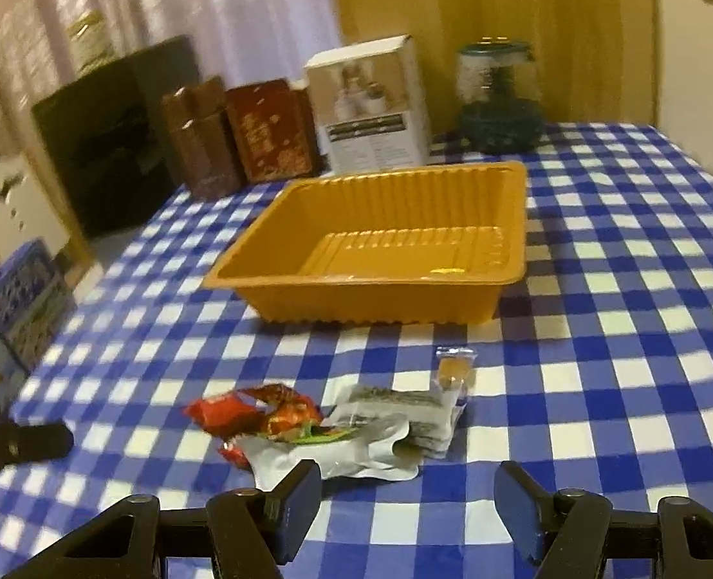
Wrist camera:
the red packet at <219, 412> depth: 33 centimeters.
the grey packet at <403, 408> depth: 30 centimeters.
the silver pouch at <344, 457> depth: 28 centimeters.
